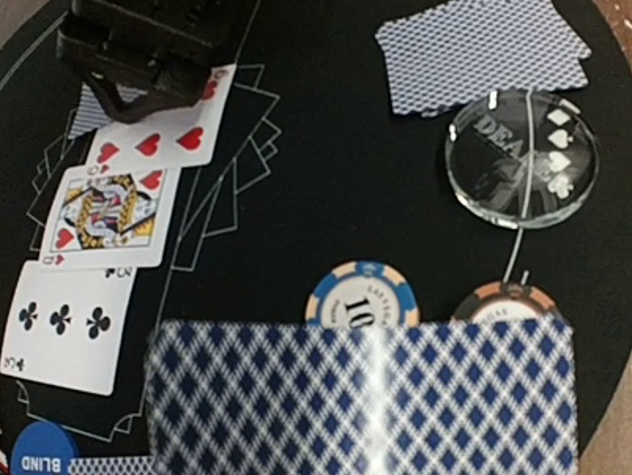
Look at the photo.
Looking at this photo, what's the depth of pixel (259, 174)?
(1) 11.8 cm
(2) 8.3 cm
(3) 23.4 cm
(4) 16.6 cm
(3)
Along the viewing direction, how far away is pixel (241, 338)?
(1) 6.3 cm
(2) 3.4 cm
(3) 1.9 cm
(1)
how much deeper in the frame is pixel (166, 229) than pixel (435, 278)
(1) 2.4 cm
(2) 5.0 cm
(3) 1.1 cm
(2)
distance from pixel (259, 174) to pixel (166, 229)?
(1) 5.0 cm
(2) 1.5 cm
(3) 2.2 cm
(4) 3.3 cm
(1)
